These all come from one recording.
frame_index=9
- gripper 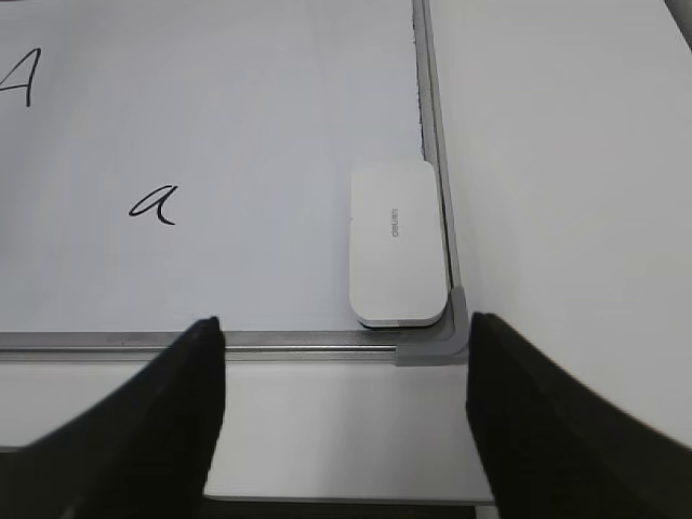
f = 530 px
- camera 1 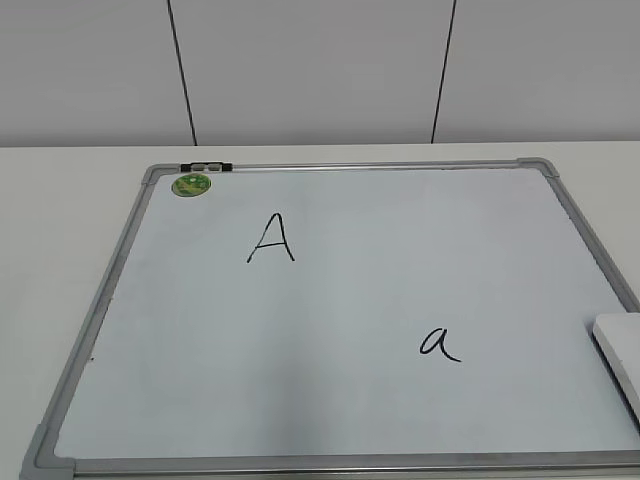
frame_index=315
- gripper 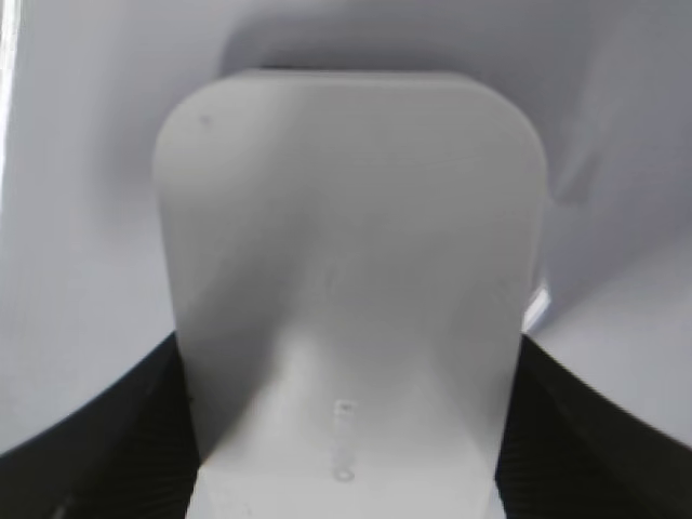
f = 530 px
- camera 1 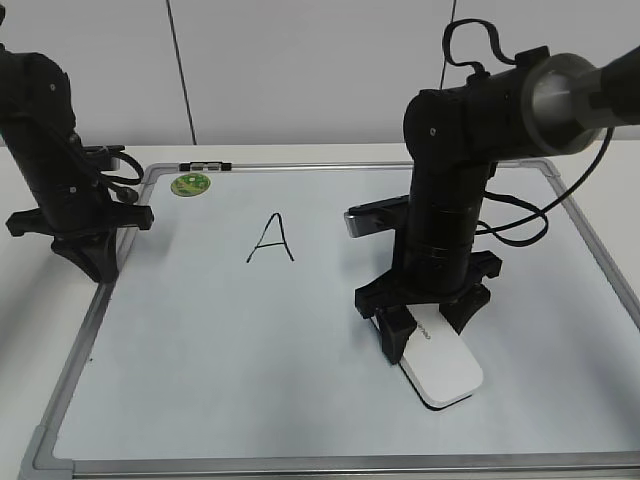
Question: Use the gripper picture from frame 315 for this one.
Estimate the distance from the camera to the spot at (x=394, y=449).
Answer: 106 millimetres.

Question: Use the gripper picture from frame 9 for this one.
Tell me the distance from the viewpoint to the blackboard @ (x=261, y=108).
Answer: 480 millimetres.

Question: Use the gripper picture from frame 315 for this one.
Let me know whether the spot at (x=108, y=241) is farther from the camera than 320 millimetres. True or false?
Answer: False.

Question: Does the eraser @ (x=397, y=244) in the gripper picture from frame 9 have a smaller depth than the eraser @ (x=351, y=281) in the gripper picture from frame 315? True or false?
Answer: False.

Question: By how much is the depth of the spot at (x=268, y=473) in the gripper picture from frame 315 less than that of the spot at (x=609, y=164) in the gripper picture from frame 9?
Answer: 305 millimetres.

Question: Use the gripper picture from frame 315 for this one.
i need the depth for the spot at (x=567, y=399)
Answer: 84 millimetres.

